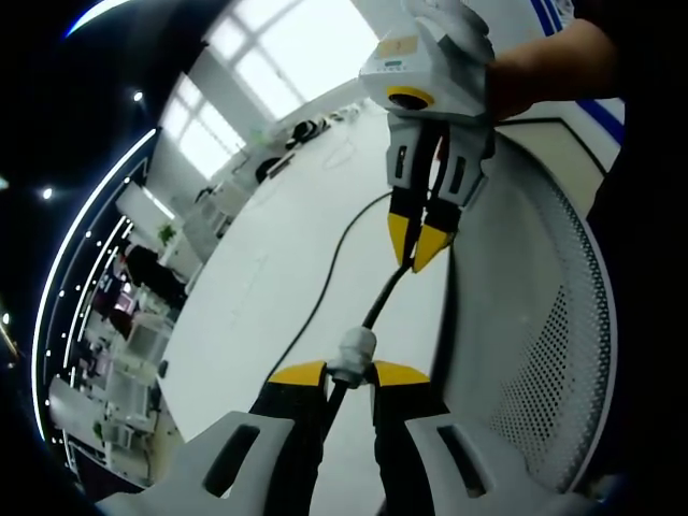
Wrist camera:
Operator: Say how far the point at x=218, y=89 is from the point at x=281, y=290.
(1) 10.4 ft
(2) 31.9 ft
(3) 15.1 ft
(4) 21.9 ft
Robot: (1) 10.4 ft
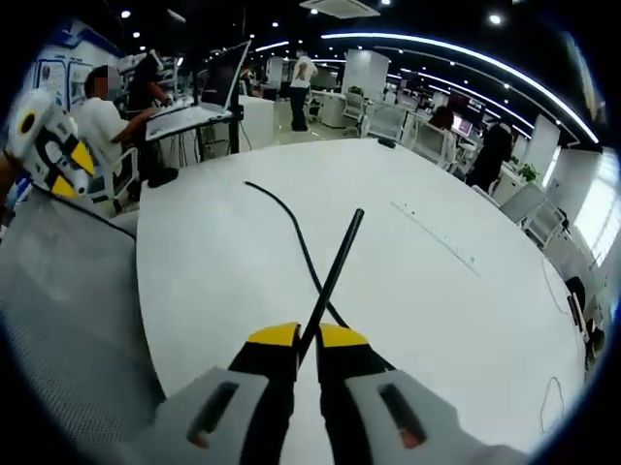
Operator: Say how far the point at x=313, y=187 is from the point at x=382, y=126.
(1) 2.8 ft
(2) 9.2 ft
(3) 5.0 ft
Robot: (2) 9.2 ft
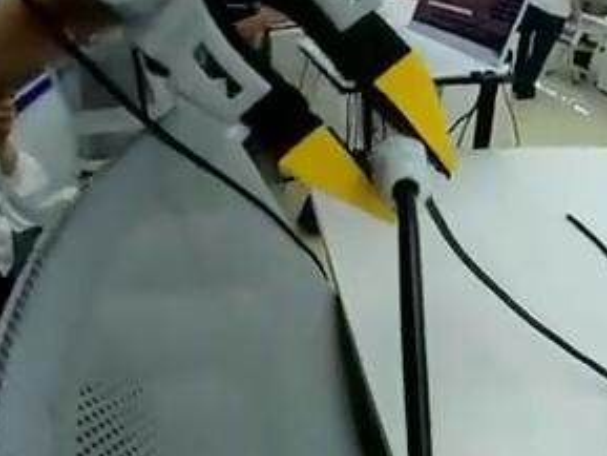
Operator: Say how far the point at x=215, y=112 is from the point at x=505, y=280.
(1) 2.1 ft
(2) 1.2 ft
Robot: (2) 1.2 ft
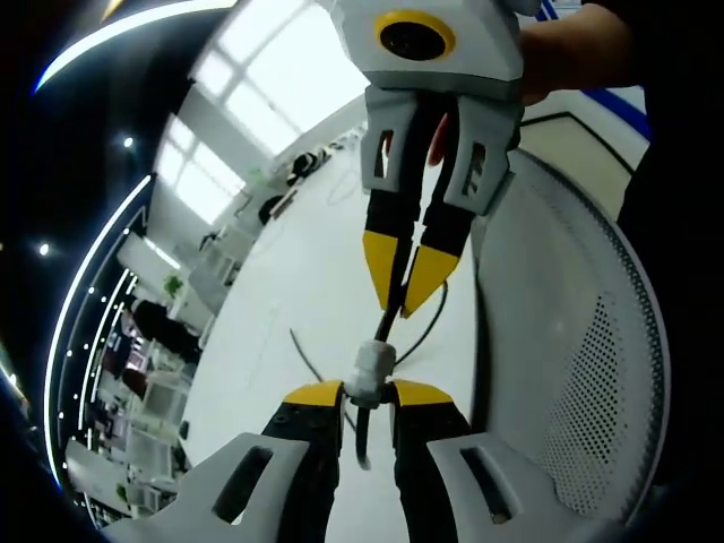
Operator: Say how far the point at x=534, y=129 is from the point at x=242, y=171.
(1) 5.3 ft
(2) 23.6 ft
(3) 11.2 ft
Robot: (3) 11.2 ft
